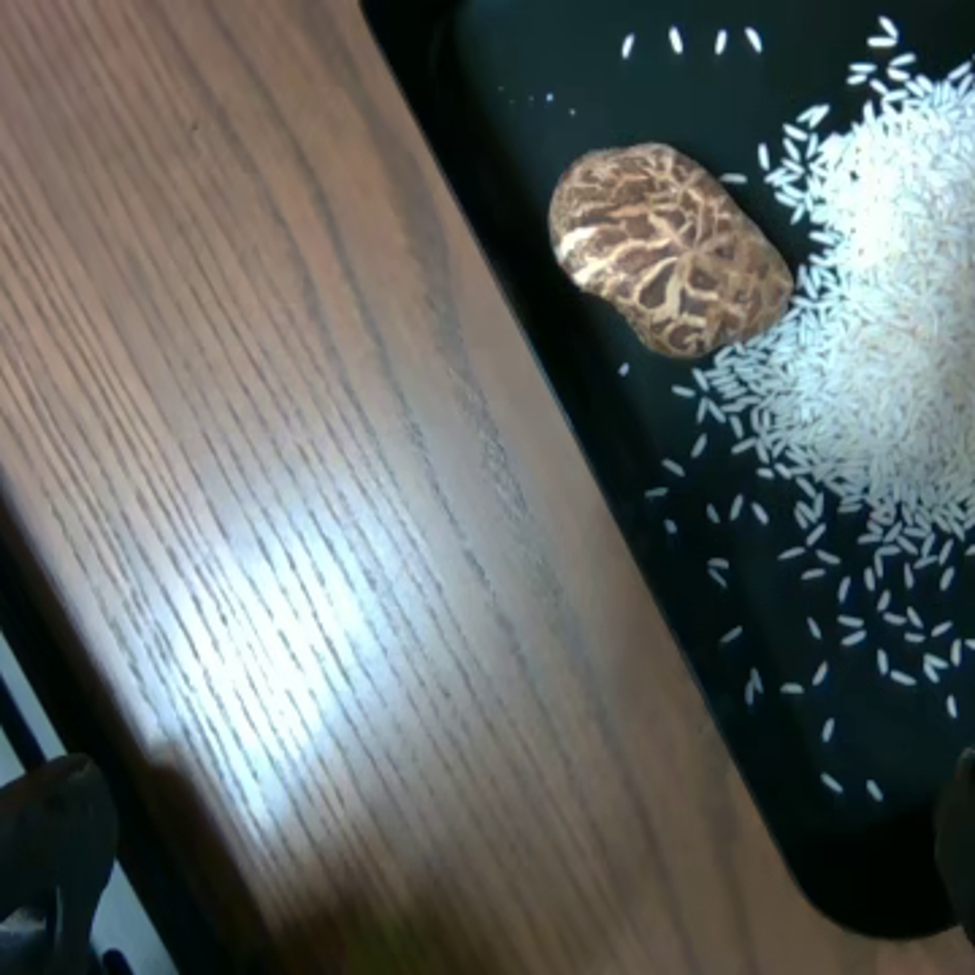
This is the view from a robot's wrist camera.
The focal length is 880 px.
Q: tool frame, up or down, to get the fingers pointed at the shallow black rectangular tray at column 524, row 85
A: Up.
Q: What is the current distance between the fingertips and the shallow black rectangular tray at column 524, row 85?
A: Around 20.1 centimeters.
